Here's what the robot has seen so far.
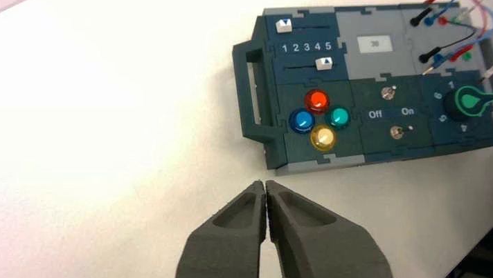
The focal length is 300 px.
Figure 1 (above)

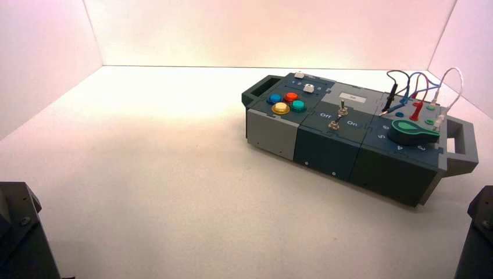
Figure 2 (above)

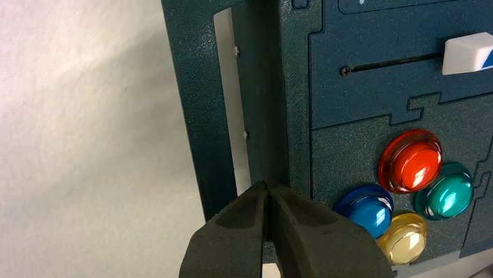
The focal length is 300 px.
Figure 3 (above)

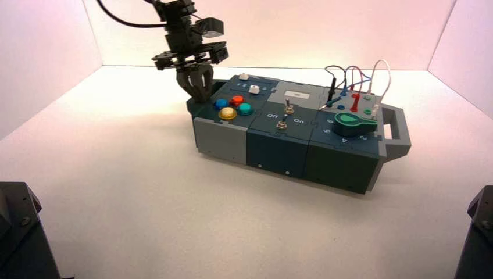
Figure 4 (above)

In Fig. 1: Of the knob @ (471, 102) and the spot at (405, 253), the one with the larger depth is the spot at (405, 253).
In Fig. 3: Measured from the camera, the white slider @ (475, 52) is 10.9 centimetres away.
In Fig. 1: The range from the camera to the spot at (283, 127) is 36.5 centimetres.
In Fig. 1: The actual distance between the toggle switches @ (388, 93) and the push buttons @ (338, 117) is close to 8.2 centimetres.
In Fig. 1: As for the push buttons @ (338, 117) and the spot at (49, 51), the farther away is the spot at (49, 51).
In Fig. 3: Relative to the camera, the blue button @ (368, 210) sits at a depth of 13.3 centimetres.
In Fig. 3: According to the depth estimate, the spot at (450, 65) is 11.7 centimetres from the camera.
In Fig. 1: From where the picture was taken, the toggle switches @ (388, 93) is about 39.0 centimetres away.
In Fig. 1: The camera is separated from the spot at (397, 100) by 39.4 centimetres.
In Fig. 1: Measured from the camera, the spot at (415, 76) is 40.4 centimetres away.
